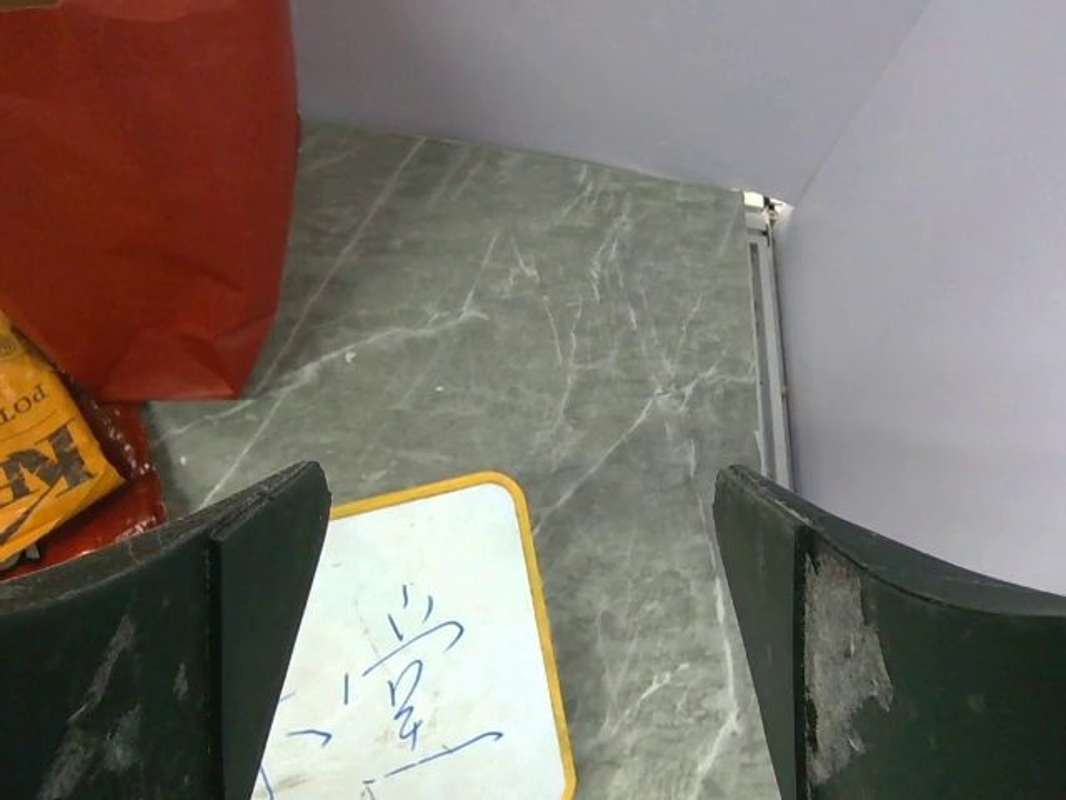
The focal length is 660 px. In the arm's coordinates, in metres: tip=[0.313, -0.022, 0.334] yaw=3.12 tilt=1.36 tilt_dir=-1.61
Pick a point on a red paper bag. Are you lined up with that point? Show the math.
Red paper bag: at (150, 125)
Going straight down, the gripper lands at: (488, 620)
Offset right in the picture ≈ -0.185 m
Offset up in the picture ≈ 0.213 m
Picture right, in the arm's axes = (cos(yaw), sin(yaw)) = (cos(3.12), sin(3.12)) = (-1.000, 0.022)
Picture up, in the arm's axes = (-sin(yaw), cos(yaw)) = (-0.022, -1.000)
Move = offset right * picture right + offset up * picture up = -0.185 * (-1.000, 0.022) + 0.213 * (-0.022, -1.000) = (0.180, -0.217) m
Goal = tip + move = (0.313, -0.022) + (0.180, -0.217) = (0.493, -0.239) m
Distance to move = sqrt(0.180^2 + (-0.217)^2) = 0.282 m
Lined up (within 0.02 m)? 0.282 >= 0.02, so no
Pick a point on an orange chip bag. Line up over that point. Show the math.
Orange chip bag: at (57, 474)
Going straight down, the gripper lands at: (488, 620)
Offset right in the picture ≈ -0.279 m
Offset up in the picture ≈ 0.089 m
Picture right, in the arm's axes = (cos(yaw), sin(yaw)) = (cos(3.12), sin(3.12)) = (-1.000, 0.022)
Picture up, in the arm's axes = (-sin(yaw), cos(yaw)) = (-0.022, -1.000)
Move = offset right * picture right + offset up * picture up = -0.279 * (-1.000, 0.022) + 0.089 * (-0.022, -1.000) = (0.277, -0.095) m
Goal = tip + move = (0.313, -0.022) + (0.277, -0.095) = (0.590, -0.117) m
Distance to move = sqrt(0.277^2 + (-0.095)^2) = 0.293 m
Lined up to begin with (within 0.02 m)? 0.293 >= 0.02, so no
